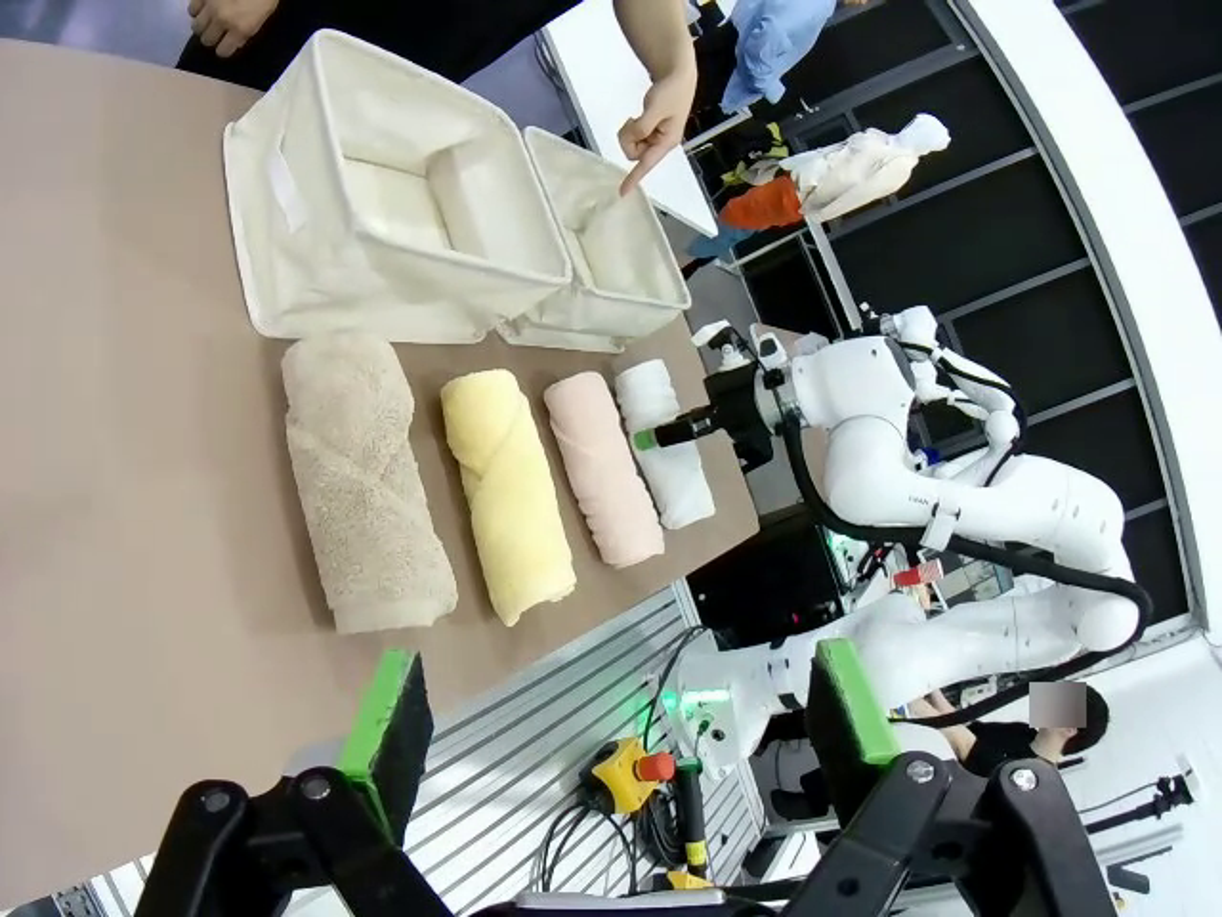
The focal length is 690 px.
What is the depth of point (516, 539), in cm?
57.0
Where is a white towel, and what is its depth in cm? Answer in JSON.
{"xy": [673, 469], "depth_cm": 87.0}
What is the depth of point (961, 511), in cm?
68.3
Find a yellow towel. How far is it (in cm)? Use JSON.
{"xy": [489, 425], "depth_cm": 58.5}
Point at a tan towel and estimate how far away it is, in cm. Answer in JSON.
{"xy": [384, 564], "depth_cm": 42.2}
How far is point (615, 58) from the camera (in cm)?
154.1
